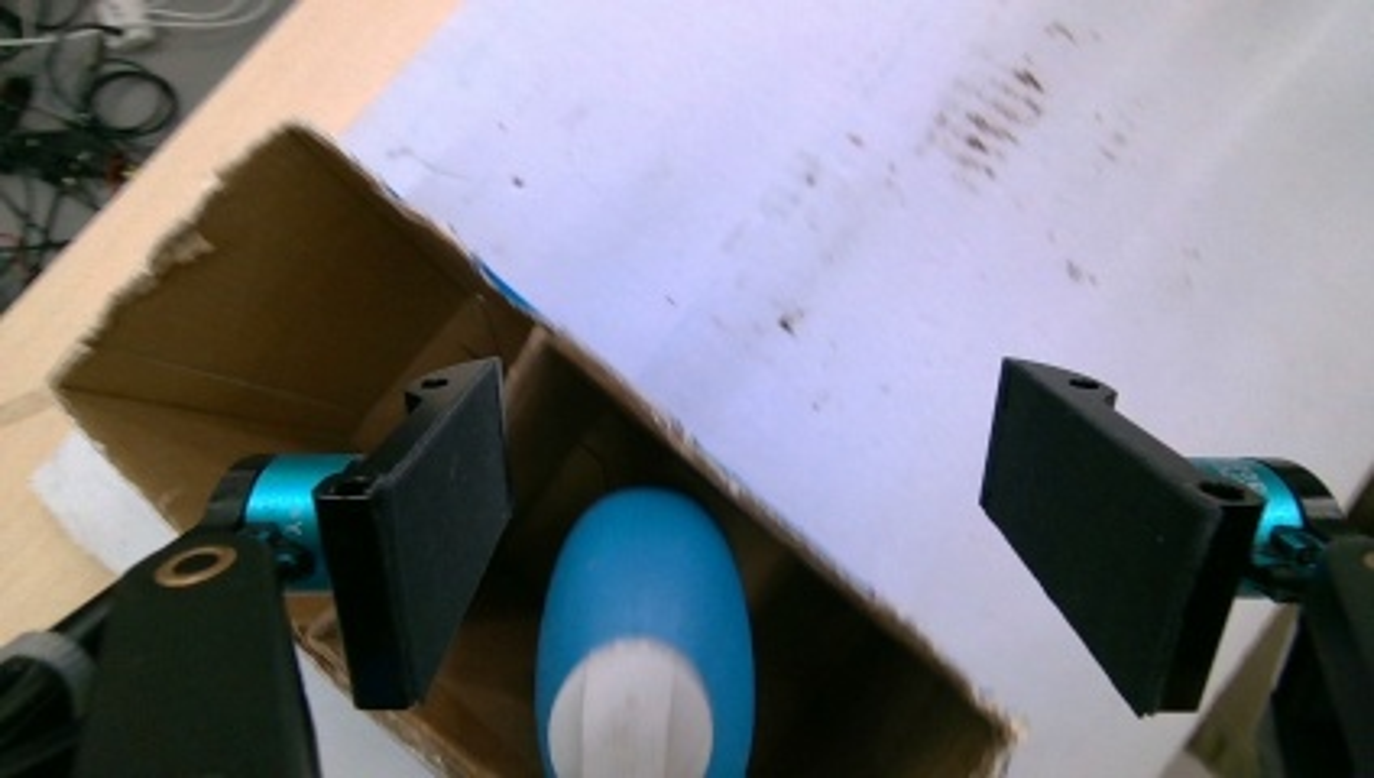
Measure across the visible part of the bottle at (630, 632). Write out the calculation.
Real span ≈ 4.9 cm
Opposite edges: (542, 632), (750, 632)
Span in pixels = 750 − 542 = 208 px
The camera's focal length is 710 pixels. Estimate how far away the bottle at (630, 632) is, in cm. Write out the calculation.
Depth = focal length × real span ÷ span in pixels = 710 × 4.9 ÷ 208 = 16.7 cm
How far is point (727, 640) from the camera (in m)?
0.163
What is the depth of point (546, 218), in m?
0.355
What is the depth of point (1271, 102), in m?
0.354
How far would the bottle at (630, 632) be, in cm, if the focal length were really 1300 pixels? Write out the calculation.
Depth = focal length × real span ÷ span in pixels = 1300 × 4.9 ÷ 208 = 30.6 cm
